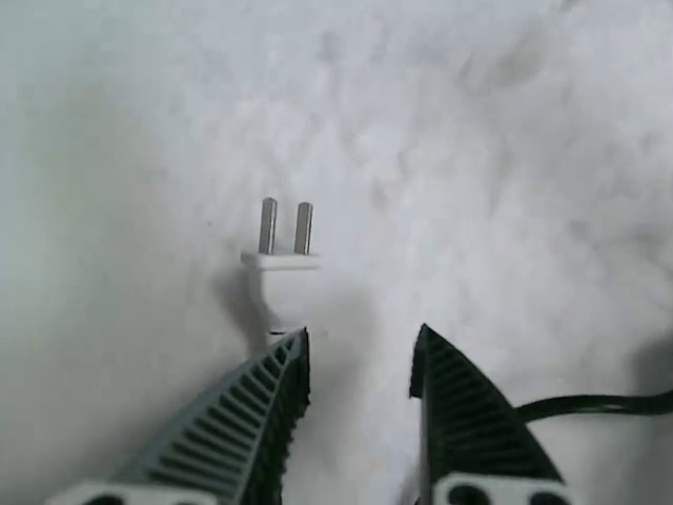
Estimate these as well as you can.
nearer of the surface at (267, 480) and the surface at (299, 263): The surface at (267, 480)
distance camera to the white two-prong plug at (282, 276): 12.4cm
range to the surface at (353, 468): 12.8cm
the white two-prong plug at (282, 276) to the surface at (579, 464) dist: 9.4cm
the surface at (561, 383) distance to camera: 13.1cm
camera-to-surface at (636, 170) distance: 14.1cm
the surface at (579, 464) z-depth: 12.8cm
the surface at (215, 184) camera depth: 14.1cm
